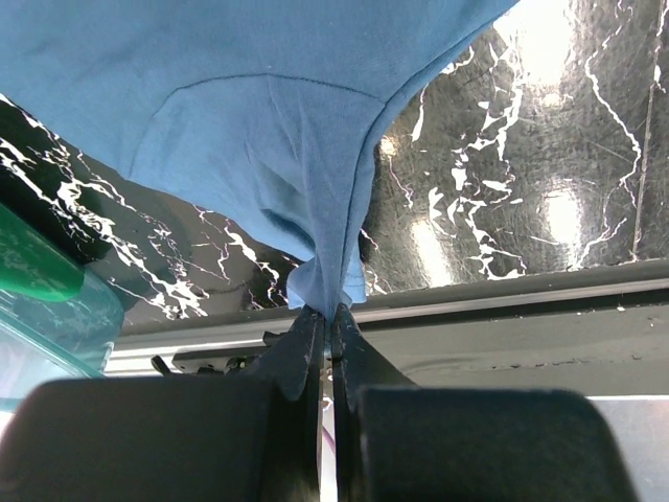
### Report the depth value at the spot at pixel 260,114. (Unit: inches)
7.9 inches

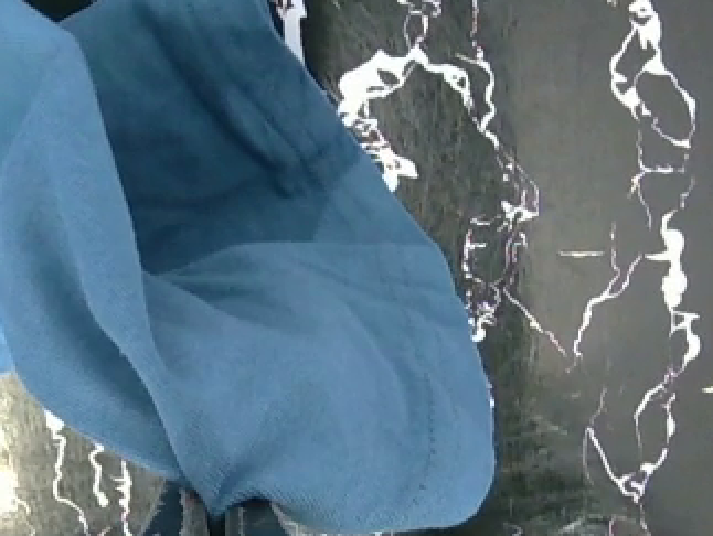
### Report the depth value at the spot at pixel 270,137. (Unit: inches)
11.2 inches

